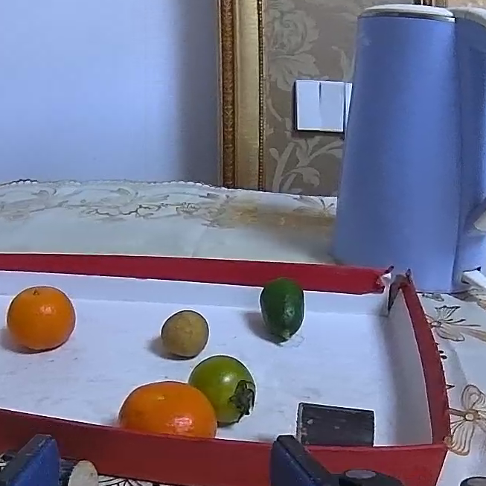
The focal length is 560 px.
The breadth of the small yellow fruit @ (185, 333) is about 28mm.
Measured from the camera, the tray is 418mm away.
The depth of the green fruit @ (227, 383) is 272mm.
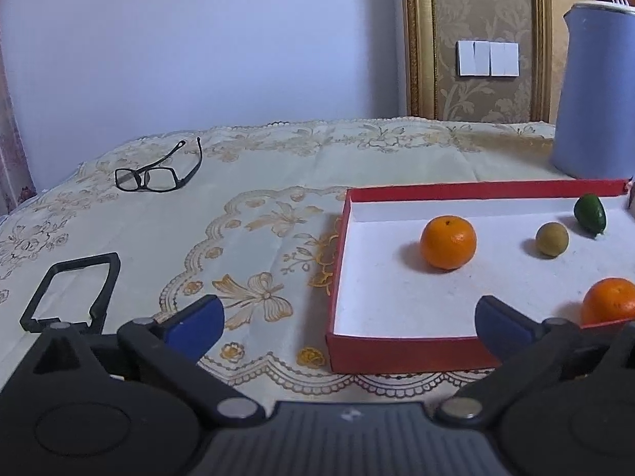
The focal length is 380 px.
The breadth of the orange @ (448, 238) is about 44mm.
Measured from the camera, the orange @ (448, 238) is 278mm away.
The depth of the tall blue electric kettle is 389mm.
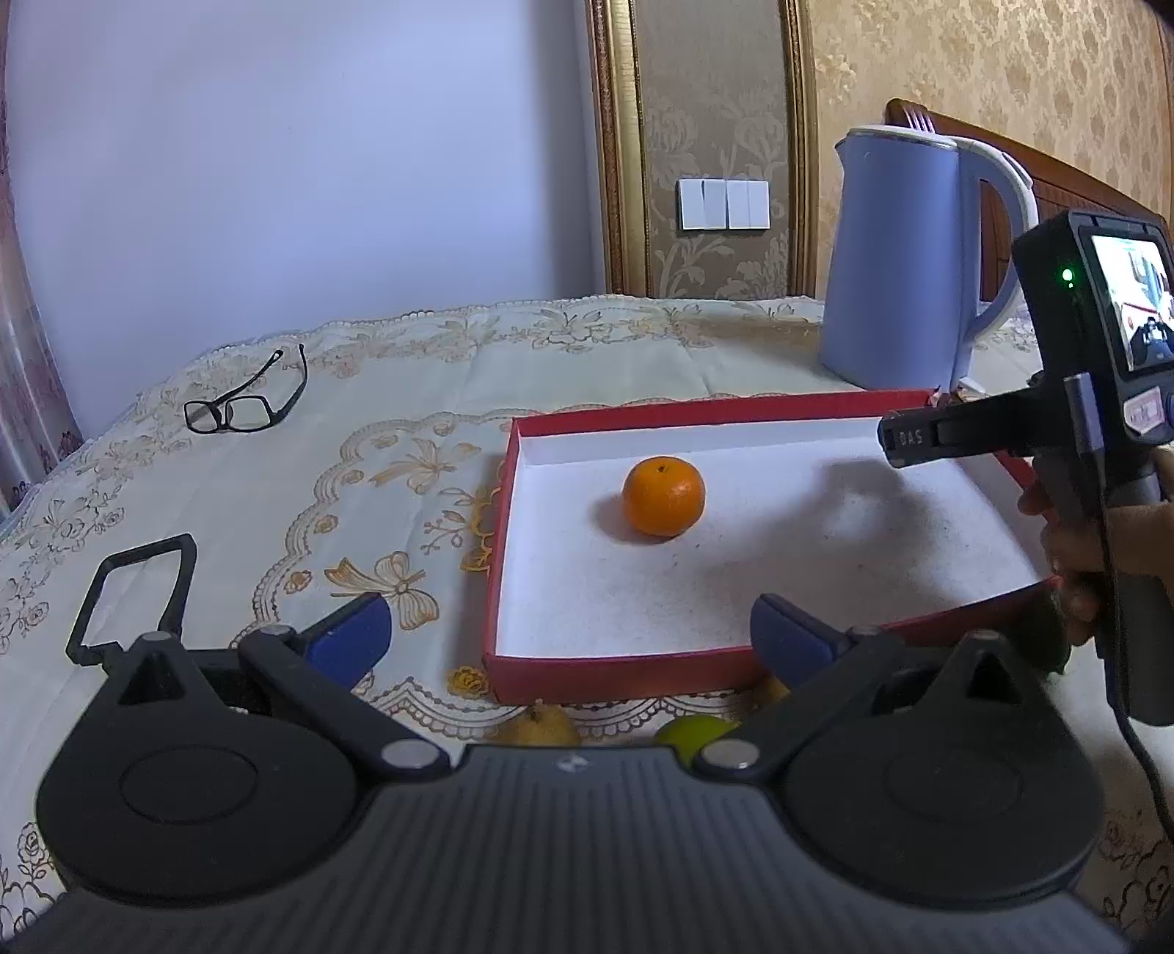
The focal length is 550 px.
Measured from the camera, the orange is 274mm away.
